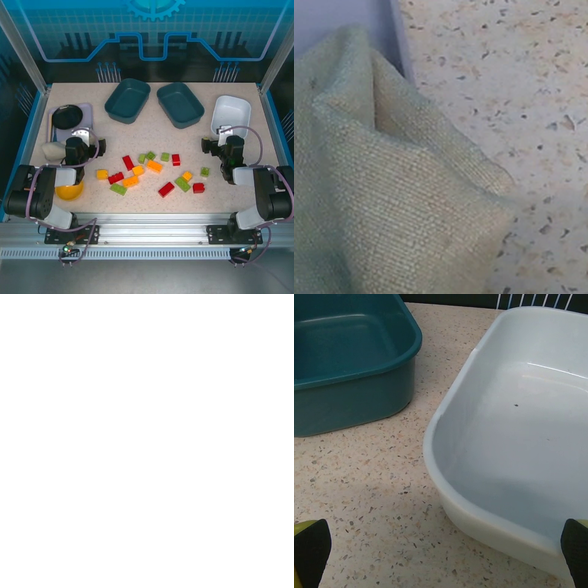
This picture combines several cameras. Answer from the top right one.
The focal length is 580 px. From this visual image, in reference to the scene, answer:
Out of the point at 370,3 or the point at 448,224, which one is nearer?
the point at 448,224

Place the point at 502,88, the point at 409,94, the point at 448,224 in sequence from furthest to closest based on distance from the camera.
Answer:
the point at 502,88 > the point at 409,94 > the point at 448,224

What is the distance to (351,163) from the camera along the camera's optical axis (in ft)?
0.383

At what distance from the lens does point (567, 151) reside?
18.6 centimetres

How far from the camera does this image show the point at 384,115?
148mm

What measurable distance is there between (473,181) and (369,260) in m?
0.033

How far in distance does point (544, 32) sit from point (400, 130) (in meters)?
0.095

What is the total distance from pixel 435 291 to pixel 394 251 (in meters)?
0.012

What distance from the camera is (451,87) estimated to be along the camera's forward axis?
0.201 m

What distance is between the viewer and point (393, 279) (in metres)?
0.115

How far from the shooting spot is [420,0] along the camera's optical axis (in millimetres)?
224

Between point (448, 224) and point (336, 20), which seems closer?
point (448, 224)

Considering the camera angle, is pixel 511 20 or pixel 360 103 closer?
pixel 360 103

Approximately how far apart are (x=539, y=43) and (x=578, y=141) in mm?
44

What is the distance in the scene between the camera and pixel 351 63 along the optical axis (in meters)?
0.155

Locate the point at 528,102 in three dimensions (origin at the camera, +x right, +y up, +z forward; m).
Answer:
(0.030, 0.015, 0.197)

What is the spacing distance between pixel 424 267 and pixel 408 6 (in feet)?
0.431

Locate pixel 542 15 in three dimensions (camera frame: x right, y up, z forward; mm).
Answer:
(39, 51, 219)

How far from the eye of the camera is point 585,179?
0.593ft

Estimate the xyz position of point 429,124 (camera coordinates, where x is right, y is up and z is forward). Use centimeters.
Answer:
(-0.3, 0.6, 14.5)

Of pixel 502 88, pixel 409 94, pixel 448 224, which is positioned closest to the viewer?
pixel 448 224

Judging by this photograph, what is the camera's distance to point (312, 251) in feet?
0.470
